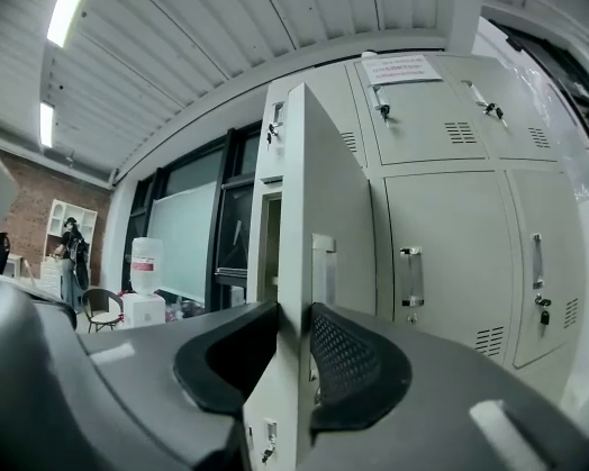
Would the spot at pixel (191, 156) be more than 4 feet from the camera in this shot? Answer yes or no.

Yes.

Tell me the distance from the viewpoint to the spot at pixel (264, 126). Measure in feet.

Around 1.5 feet.

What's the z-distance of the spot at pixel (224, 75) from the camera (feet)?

Around 4.0 feet.

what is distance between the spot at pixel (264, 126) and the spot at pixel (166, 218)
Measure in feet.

Around 7.2 feet.

